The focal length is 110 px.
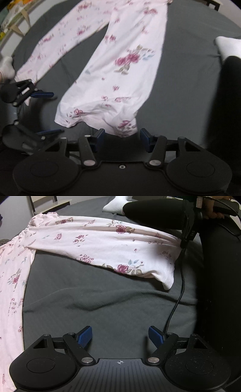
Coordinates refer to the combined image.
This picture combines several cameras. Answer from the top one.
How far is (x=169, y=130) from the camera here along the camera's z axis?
20.8 cm

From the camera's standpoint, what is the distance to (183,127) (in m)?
0.203

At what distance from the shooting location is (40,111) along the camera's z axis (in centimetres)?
28.1

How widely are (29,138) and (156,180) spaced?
0.725 feet

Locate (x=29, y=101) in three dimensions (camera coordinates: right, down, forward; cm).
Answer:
(-33.1, -1.7, 29.7)

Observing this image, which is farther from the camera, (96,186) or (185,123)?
(185,123)

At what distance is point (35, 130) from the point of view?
0.269 metres

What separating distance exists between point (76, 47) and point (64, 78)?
11.4 centimetres

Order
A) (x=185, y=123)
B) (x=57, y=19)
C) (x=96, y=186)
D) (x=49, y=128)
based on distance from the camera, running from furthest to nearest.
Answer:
(x=57, y=19) → (x=49, y=128) → (x=185, y=123) → (x=96, y=186)

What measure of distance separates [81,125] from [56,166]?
0.659 feet

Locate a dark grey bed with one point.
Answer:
[188, 78]

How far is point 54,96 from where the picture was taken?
0.285m

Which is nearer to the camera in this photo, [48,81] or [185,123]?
[185,123]

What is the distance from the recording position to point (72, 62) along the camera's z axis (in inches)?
12.08

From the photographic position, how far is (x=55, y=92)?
0.290m

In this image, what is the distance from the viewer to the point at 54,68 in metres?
0.314

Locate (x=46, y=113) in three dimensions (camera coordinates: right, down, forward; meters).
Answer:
(-0.228, 0.021, 0.276)

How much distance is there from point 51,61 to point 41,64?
68 mm
